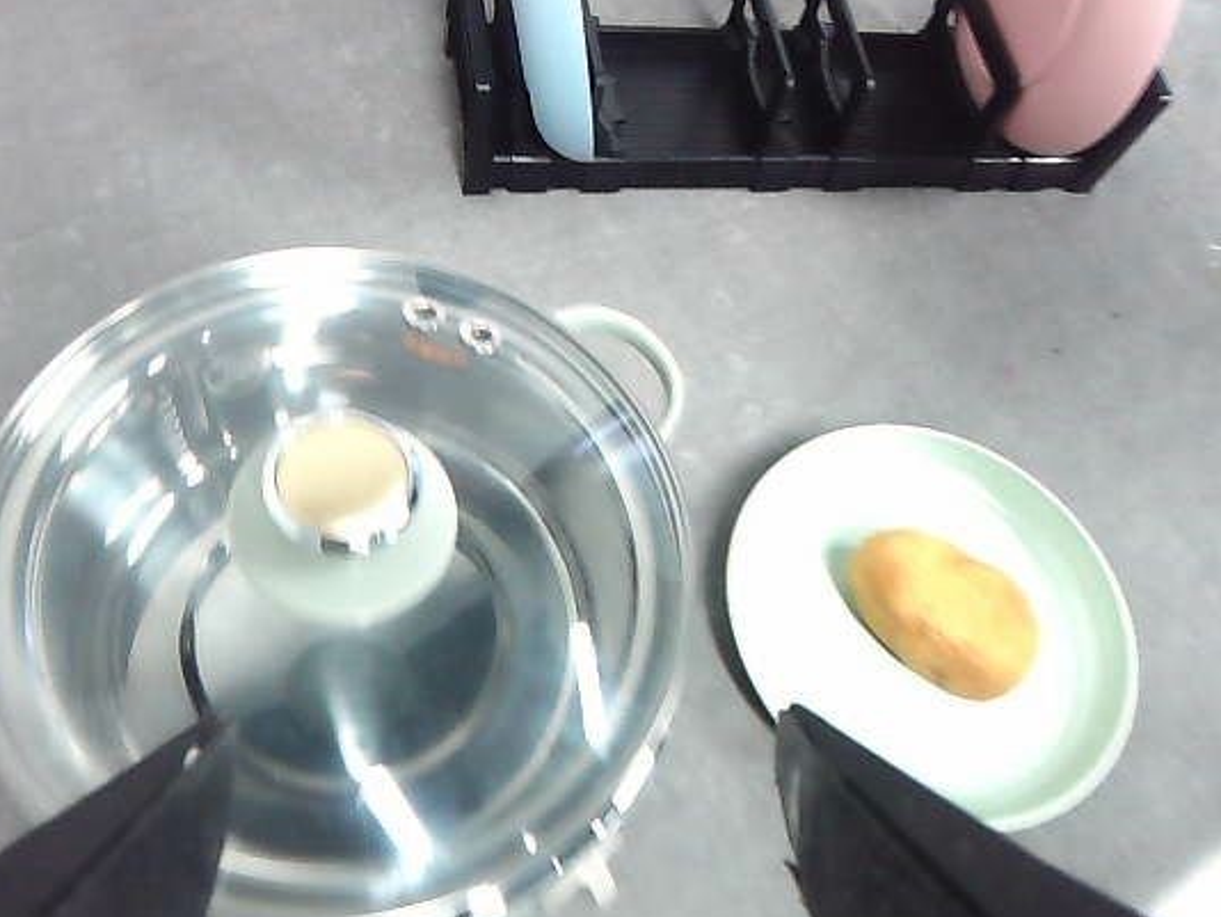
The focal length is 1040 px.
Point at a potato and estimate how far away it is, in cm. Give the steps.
Position in the image: (952, 614)
Endpoints: (911, 669), (970, 555)
Apparent size = √((970 − 911)² + (669 − 555)²) = 128 px
True size ≈ 6.1 cm
Depth = focal length × true size ÷ apparent size = 1040 × 6.1 ÷ 128 = 49.6 cm
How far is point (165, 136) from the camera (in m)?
0.605
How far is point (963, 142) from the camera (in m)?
0.658
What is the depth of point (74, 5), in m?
0.642
